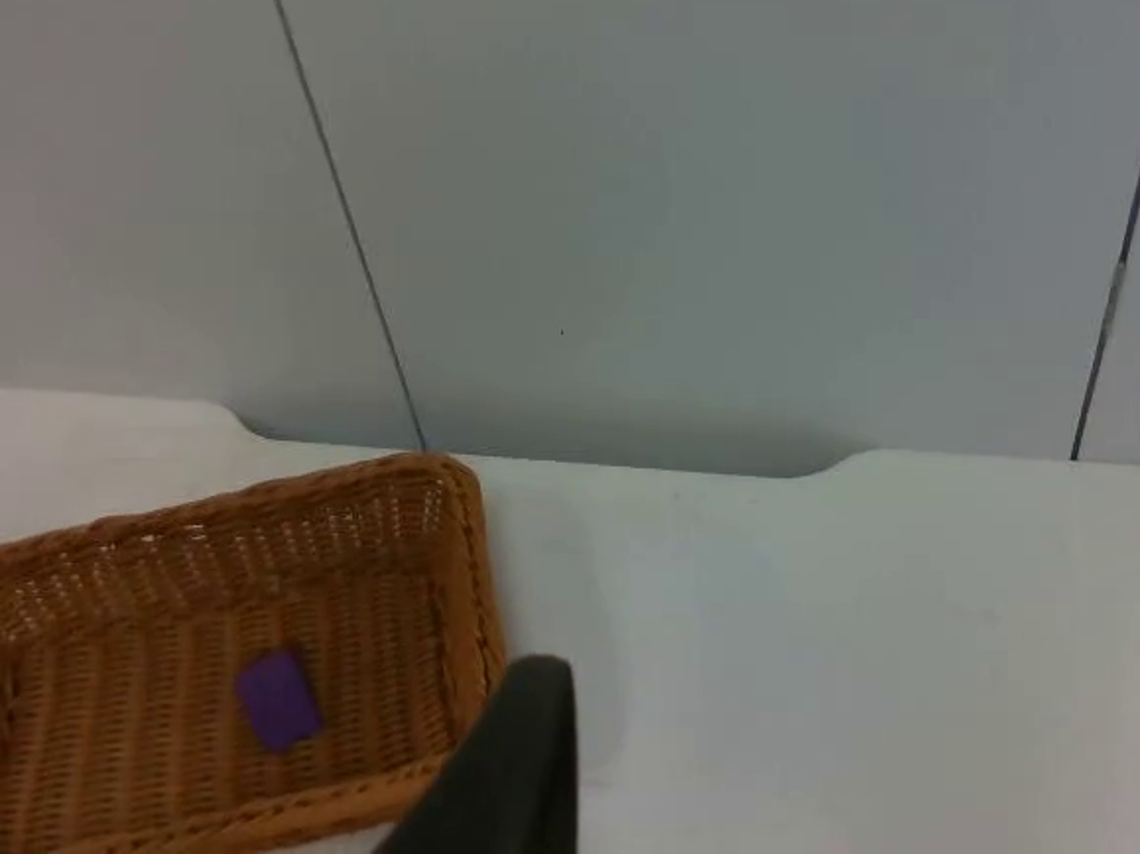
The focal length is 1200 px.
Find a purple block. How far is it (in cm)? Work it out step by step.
Pixel: (278, 699)
Edge pixels: (261, 656), (294, 745)
Size in pixels = √((294 - 261)² + (745 - 656)²) = 95 px
Physical size ≈ 4.7 cm
Depth = focal length × physical size / size in pixels = 1200 × 4.7 / 95 = 59.4 cm
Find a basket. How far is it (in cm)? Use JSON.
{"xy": [119, 776], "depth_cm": 60.5}
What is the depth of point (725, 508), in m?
0.70
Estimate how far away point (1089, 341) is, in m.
0.63
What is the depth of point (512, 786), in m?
0.09
